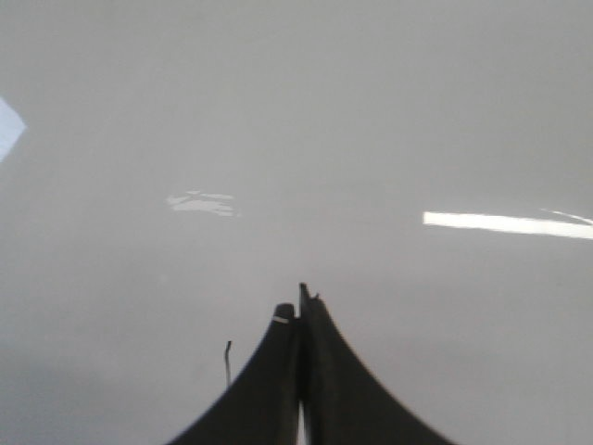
Q: Work out how far the point at <41, 339> is from the camera's viewpoint. Measure in centimeters. Format: JSON
A: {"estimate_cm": 51}
Q: How far away does the point at <31, 138> sit from the point where this was shot in centimeters? Format: JSON
A: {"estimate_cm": 55}
Q: How far is the point at <449, 239> from me, looking through this camera in centimeters? Format: JSON
A: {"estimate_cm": 38}
Q: From where this photo was taken, how far away is the point at <535, 362> in centimeters? Format: JSON
A: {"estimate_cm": 35}
